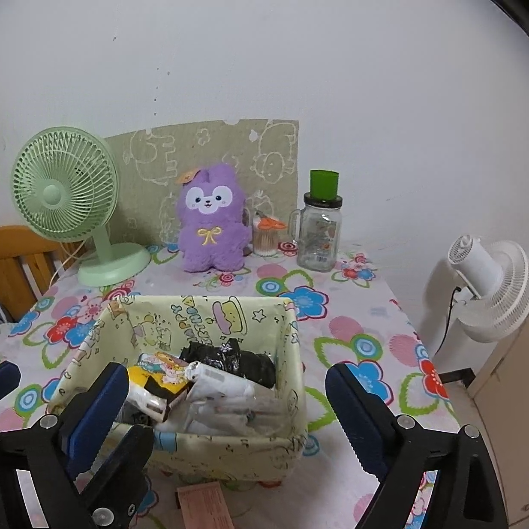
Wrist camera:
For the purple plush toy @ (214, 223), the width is 13.3 cm.
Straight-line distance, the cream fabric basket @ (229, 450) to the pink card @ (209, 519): 9.5 cm.
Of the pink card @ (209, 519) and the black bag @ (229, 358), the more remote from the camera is the black bag.
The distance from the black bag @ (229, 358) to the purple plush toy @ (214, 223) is 28.9 cm.
